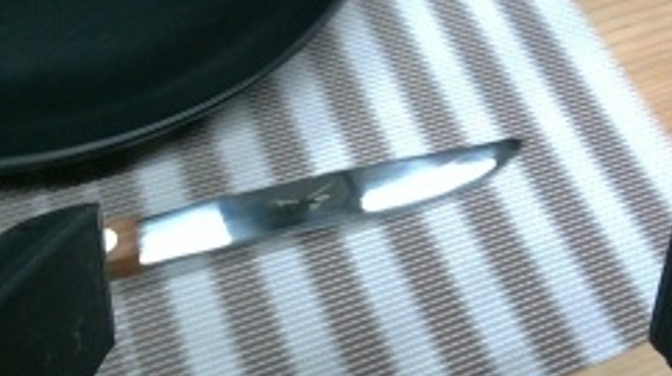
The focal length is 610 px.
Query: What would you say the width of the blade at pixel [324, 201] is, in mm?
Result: Close to 13 mm.
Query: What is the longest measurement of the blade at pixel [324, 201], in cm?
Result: It comes to about 9.9 cm.
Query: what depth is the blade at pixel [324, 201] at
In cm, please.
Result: The blade at pixel [324, 201] sits about 15.9 cm away.
